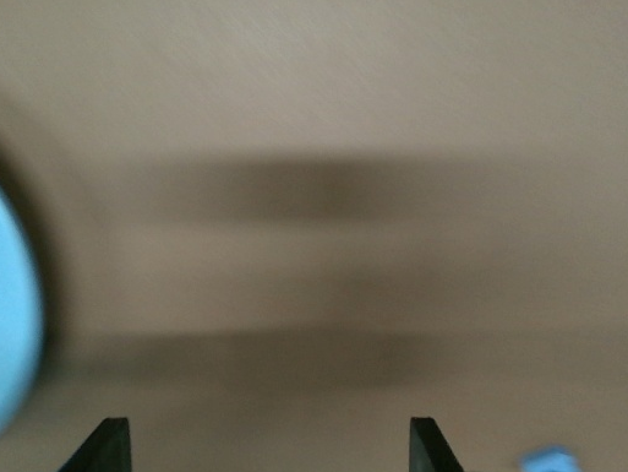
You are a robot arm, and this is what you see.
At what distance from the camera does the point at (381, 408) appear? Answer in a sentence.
Along the camera's viewing axis, the point at (381, 408) is 0.243 meters out.
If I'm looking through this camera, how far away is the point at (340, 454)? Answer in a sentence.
From the viewpoint of this photo, the point at (340, 454) is 0.250 meters away.
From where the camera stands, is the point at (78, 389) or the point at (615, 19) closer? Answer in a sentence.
In the comparison between the point at (78, 389) and the point at (615, 19), the closer to the camera is the point at (615, 19).
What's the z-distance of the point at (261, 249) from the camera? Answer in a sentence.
The point at (261, 249) is at a depth of 0.221 meters.
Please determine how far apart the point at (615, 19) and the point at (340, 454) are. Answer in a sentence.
The point at (340, 454) lies at a distance from the point at (615, 19) of about 0.238 meters.
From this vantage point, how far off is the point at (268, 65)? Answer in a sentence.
The depth of the point at (268, 65) is 0.201 meters.
